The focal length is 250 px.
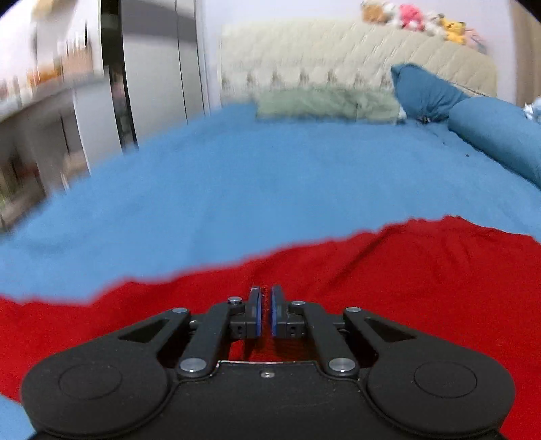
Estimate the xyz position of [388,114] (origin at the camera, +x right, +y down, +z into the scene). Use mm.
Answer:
(505, -489, 866)

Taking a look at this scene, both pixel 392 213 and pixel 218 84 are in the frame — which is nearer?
pixel 392 213

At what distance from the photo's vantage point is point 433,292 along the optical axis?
0.184 meters

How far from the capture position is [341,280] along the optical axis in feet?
0.693

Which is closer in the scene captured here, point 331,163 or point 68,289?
point 68,289

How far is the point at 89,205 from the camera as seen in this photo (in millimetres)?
359

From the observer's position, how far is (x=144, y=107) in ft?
3.221

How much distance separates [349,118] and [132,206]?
875 millimetres

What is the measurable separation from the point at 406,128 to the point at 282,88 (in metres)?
0.671

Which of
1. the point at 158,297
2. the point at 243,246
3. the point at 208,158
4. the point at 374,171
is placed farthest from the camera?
the point at 208,158

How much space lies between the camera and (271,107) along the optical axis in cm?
96.6

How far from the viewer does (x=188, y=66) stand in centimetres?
124.1

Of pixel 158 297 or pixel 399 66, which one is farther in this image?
pixel 399 66

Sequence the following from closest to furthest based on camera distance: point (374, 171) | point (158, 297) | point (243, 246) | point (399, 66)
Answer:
point (158, 297) < point (243, 246) < point (374, 171) < point (399, 66)

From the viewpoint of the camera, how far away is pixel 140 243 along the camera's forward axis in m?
0.275

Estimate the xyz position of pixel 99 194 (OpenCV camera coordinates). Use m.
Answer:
(-0.316, -0.074, 0.394)

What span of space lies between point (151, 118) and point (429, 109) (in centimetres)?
139.3

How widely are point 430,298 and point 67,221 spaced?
1.640ft

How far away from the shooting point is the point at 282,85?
1.243 m

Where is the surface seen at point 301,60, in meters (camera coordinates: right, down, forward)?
(0.195, -0.972, 1.163)

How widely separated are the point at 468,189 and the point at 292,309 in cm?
47.9

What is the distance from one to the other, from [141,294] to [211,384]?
18.4cm

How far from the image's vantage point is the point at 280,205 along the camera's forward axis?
336 millimetres
